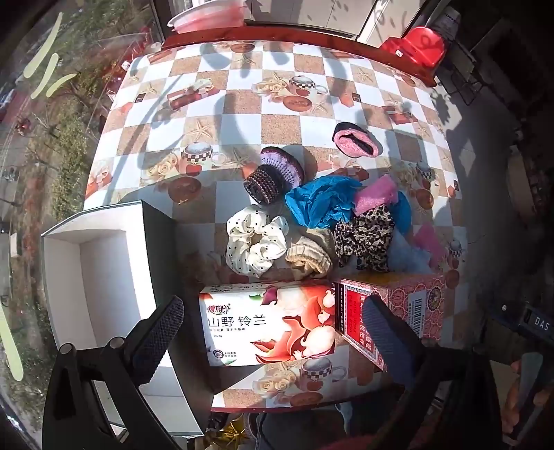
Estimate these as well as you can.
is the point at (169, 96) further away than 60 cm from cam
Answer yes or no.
no
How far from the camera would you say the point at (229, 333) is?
about 21.2 cm
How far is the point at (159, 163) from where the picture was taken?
about 29.4 cm
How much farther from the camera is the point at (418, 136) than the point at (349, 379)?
about 7.4 cm
